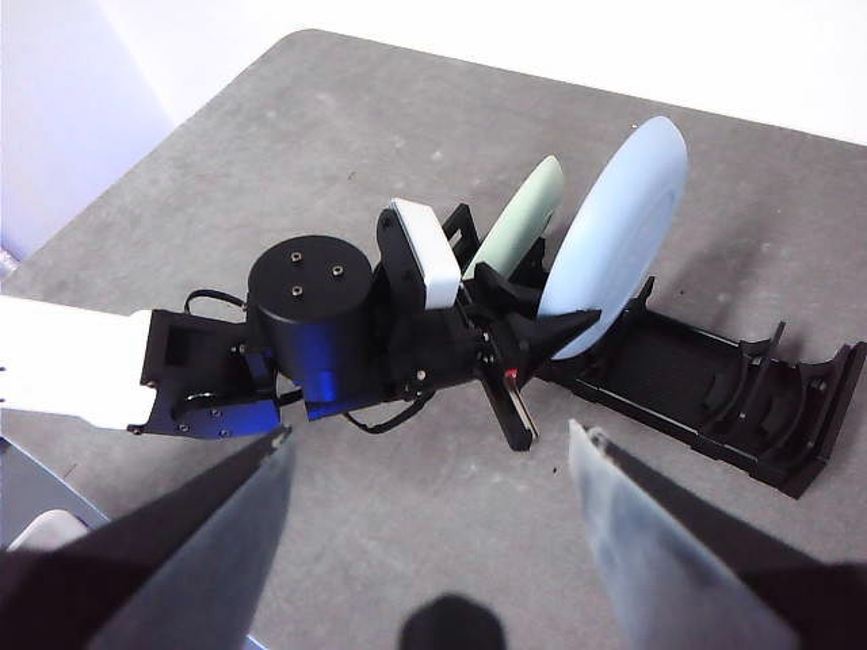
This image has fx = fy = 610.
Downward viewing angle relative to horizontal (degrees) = 55°
